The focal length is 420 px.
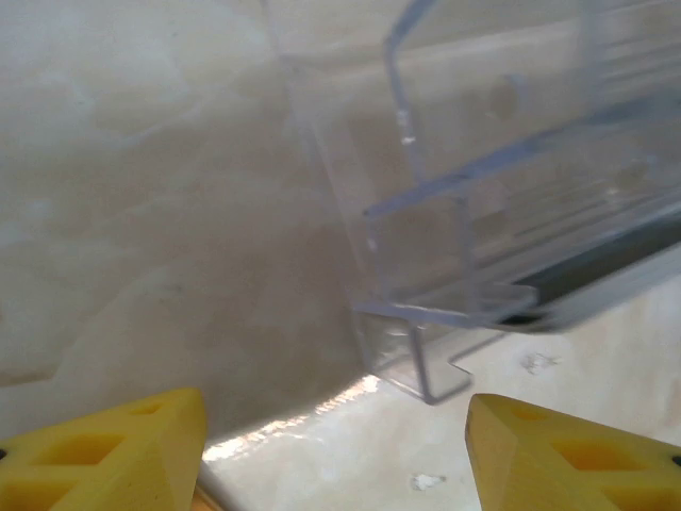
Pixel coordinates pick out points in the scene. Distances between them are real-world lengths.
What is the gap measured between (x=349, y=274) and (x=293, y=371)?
29 millimetres

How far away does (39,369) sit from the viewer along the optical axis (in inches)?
3.43

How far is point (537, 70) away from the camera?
4.81 inches

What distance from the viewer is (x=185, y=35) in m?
0.089

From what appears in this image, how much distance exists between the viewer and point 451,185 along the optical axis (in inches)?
4.54

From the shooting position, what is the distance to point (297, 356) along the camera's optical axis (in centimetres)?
10.7

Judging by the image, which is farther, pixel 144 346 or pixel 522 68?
pixel 522 68

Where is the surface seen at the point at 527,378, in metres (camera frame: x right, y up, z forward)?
(0.063, -0.039, 0.135)

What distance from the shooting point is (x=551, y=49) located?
12.3 centimetres

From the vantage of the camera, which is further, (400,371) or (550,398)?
(550,398)

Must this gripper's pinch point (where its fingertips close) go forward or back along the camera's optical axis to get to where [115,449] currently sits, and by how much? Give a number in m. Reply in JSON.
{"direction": "back", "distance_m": 0.029}

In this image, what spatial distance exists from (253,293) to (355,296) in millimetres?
27

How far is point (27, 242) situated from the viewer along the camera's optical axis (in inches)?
3.29

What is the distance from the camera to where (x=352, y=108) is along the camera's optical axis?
0.104 metres

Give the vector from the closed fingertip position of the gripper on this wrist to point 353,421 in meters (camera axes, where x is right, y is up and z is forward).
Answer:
(0.005, -0.010, 0.021)

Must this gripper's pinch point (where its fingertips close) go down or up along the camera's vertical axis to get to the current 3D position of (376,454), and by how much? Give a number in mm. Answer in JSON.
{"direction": "down", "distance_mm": 21}

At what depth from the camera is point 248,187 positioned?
9.7cm

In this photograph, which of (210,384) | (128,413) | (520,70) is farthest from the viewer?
(520,70)

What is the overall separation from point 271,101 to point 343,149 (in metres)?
0.020

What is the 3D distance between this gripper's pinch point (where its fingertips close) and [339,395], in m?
0.019

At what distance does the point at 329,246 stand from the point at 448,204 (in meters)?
0.035

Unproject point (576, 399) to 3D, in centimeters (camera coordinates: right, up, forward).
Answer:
(8.4, -4.9, 14.4)

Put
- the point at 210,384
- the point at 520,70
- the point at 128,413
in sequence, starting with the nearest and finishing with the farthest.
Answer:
the point at 128,413, the point at 210,384, the point at 520,70

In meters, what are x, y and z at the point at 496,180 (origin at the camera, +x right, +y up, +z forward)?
(0.041, 0.020, 0.104)

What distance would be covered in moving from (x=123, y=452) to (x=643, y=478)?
0.076 metres

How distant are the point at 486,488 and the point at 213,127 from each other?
3.76 inches

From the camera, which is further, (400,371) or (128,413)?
(400,371)
